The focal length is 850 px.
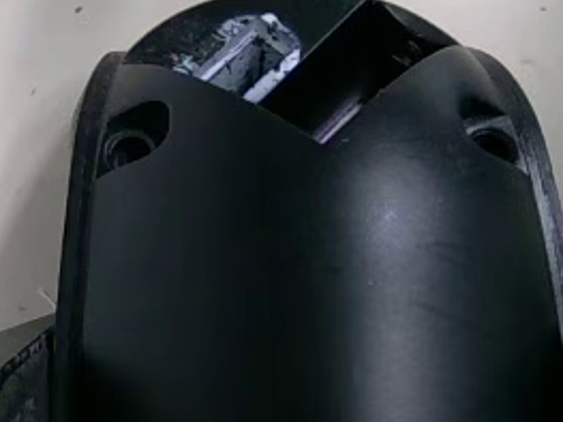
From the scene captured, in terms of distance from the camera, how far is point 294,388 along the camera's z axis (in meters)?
0.08

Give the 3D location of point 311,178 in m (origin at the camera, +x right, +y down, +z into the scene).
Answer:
(0.003, -0.003, 0.092)

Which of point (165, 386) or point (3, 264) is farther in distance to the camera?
point (3, 264)

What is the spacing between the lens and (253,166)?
9.3cm

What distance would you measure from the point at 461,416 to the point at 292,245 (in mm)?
24

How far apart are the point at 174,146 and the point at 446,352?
37 mm

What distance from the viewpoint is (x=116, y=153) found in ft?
0.33

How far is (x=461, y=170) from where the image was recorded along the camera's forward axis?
9.7 cm

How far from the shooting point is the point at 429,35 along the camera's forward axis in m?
0.11

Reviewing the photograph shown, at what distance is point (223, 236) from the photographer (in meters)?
0.09

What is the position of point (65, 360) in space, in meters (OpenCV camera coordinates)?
(-0.023, 0.016, 0.086)

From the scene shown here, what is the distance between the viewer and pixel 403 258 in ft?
0.29

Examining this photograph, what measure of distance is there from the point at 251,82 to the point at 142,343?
0.04 metres

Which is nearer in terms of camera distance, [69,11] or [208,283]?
[208,283]

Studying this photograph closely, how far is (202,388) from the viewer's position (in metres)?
0.08

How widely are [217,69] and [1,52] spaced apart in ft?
0.15

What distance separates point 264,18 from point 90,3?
0.04 m

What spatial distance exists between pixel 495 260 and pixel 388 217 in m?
0.01

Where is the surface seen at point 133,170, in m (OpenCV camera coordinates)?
(-0.017, -0.005, 0.096)

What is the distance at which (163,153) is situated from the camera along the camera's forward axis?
96 millimetres
